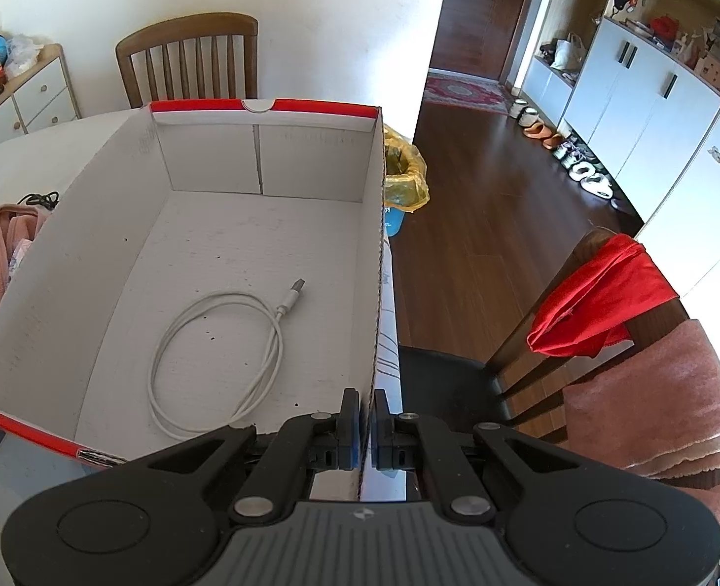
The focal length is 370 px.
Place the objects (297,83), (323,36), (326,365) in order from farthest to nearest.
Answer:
(297,83) > (323,36) > (326,365)

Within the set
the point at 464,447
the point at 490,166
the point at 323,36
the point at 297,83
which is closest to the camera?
the point at 464,447

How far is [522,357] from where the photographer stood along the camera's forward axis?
586 mm

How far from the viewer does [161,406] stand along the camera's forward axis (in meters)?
0.216

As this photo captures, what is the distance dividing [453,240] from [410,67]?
669 millimetres

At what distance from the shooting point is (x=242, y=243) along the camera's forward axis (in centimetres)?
30.5

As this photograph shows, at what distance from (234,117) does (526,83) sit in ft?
9.334

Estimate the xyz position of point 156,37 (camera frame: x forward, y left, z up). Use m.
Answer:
(0.761, 0.593, 0.754)

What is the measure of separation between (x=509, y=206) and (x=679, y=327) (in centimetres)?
141.0

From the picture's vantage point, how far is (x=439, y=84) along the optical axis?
2.292 meters

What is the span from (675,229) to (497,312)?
39.30 inches

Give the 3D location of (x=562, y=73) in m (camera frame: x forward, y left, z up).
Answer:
(1.895, -1.358, 1.504)

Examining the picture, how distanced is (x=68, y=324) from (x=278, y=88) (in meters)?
1.152

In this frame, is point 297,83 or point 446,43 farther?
point 446,43

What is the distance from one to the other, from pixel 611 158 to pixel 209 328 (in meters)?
2.115

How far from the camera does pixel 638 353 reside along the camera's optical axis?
0.315m

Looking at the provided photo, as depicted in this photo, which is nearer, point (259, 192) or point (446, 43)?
point (259, 192)

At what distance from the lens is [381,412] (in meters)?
0.103

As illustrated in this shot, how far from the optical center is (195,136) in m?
0.282

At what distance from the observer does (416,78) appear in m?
1.087

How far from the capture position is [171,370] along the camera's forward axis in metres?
0.233

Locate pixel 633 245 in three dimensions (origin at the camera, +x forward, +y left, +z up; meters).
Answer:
(0.331, -0.308, 0.058)

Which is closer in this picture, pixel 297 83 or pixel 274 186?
pixel 274 186
